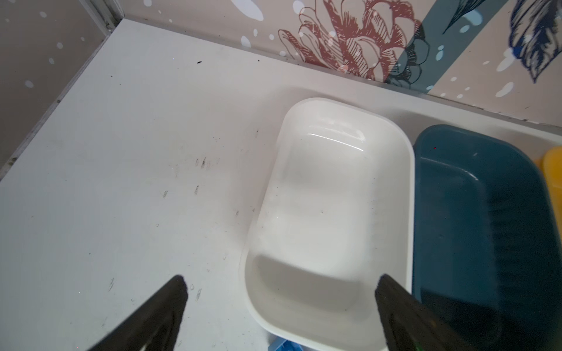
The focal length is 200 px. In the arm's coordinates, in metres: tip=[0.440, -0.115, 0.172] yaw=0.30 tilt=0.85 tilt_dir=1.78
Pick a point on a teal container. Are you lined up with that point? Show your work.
Teal container: at (488, 251)
Where the gripper would land if lowered straight down: (265, 267)
Offset right in the picture ~ 0.303 m
Offset up in the picture ~ 0.014 m
Picture right, in the arm's axes = (cos(yaw), sin(yaw)) = (cos(0.30), sin(0.30)) = (0.955, 0.296)
Picture up, in the arm's axes = (-sin(yaw), cos(yaw)) = (-0.296, 0.955)
Move = offset right * picture right + offset up * picture up = 0.303 * (0.955, 0.296) + 0.014 * (-0.296, 0.955) = (0.285, 0.103) m
New position = tip + move = (0.440, -0.115) + (0.285, 0.103) = (0.725, -0.012) m
Distance to move = sqrt(0.285**2 + 0.103**2) = 0.303 m
Lined up (within 0.02 m)? 0.303 >= 0.02, so no
